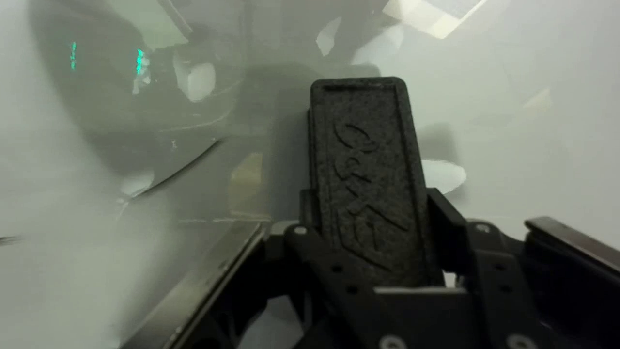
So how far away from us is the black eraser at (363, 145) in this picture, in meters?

0.155 meters

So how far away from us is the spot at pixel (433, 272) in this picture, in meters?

0.133 meters

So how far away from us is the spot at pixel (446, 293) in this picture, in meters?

0.094 meters

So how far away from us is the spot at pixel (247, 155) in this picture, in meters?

0.181 meters

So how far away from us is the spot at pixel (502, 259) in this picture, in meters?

0.099 meters

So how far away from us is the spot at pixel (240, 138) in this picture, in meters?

0.185 meters

